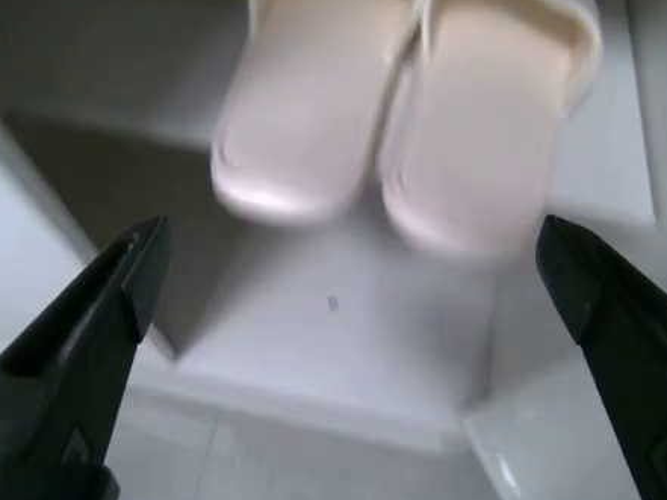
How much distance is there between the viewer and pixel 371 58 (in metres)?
0.262

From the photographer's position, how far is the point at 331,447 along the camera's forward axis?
54.8cm

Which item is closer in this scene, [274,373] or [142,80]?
[142,80]

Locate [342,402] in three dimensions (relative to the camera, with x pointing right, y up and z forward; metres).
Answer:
(0.008, -0.130, 0.417)

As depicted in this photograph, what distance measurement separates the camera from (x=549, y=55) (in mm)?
266

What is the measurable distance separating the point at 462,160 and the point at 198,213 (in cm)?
31.8

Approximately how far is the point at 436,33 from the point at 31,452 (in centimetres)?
27.1

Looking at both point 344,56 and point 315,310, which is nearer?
point 344,56

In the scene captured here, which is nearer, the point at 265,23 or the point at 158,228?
the point at 158,228

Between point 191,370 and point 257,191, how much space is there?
0.257 m

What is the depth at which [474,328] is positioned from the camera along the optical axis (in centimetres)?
44.3

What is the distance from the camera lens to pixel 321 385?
1.381 feet

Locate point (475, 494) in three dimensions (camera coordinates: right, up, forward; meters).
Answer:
(0.156, -0.270, 0.538)

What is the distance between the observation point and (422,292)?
459mm

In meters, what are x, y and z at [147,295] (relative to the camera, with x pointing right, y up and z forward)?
(-0.043, -0.010, 0.112)

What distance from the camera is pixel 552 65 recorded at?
0.263 metres

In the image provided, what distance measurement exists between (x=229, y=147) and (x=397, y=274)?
0.270 meters

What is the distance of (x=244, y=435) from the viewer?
54.7 centimetres

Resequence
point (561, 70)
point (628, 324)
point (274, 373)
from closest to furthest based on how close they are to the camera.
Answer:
point (628, 324) < point (561, 70) < point (274, 373)

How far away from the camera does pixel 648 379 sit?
0.287 ft

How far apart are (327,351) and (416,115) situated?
250 millimetres

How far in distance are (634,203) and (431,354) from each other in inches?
9.62

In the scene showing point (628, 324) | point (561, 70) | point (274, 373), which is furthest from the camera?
point (274, 373)
